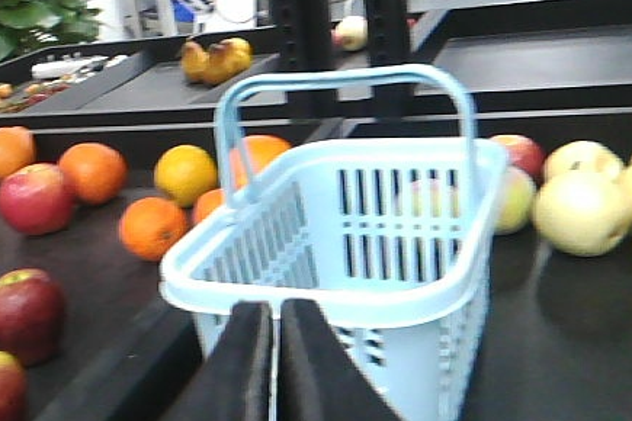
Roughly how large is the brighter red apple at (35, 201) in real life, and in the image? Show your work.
True size ≈ 9.3 cm
Endpoints: (24, 167), (46, 233)
Size in the image = √((46 − 24)² + (233 − 167)²) = 70 px
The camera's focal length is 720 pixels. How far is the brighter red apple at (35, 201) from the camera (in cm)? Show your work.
Distance = focal length × true size ÷ size in the image = 720 × 9.3 ÷ 70 = 95.7 cm
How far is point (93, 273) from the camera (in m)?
0.83
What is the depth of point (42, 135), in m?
1.23
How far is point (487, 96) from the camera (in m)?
1.02
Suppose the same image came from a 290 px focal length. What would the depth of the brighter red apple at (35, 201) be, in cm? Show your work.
Distance = focal length × true size ÷ size in the image = 290 × 9.3 ÷ 70 = 38.5 cm
